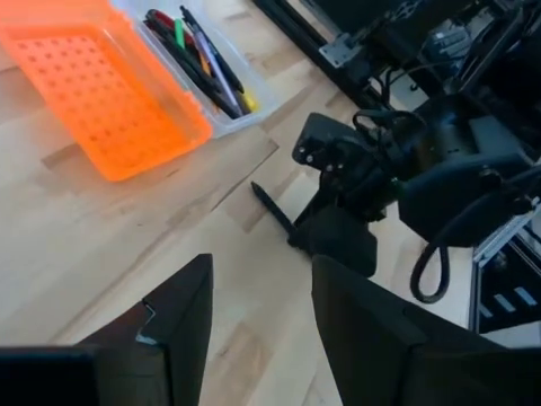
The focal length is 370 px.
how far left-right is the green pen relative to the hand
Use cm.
Left: 7.9 centimeters
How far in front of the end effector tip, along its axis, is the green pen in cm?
42.6 centimeters
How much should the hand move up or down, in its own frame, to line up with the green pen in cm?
Up: 11.9 centimeters
